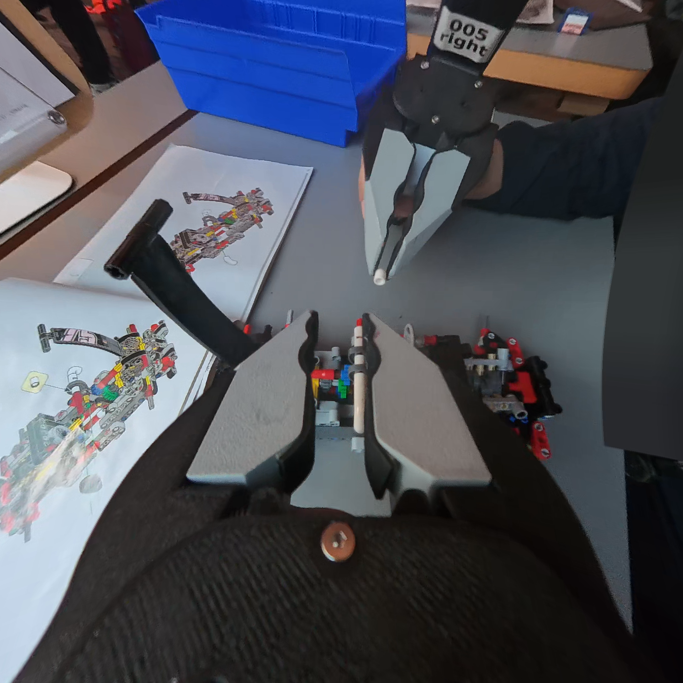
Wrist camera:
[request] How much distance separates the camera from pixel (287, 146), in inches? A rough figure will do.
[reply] Roughly 16 in
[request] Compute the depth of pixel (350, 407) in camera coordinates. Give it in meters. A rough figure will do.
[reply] Roughly 0.22 m
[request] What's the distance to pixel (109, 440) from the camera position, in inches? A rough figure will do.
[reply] Roughly 8 in
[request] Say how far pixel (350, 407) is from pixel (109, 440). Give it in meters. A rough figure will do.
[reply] Roughly 0.17 m
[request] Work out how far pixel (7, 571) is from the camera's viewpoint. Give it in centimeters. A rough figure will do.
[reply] Roughly 16 cm
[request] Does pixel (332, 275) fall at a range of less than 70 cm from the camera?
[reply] Yep
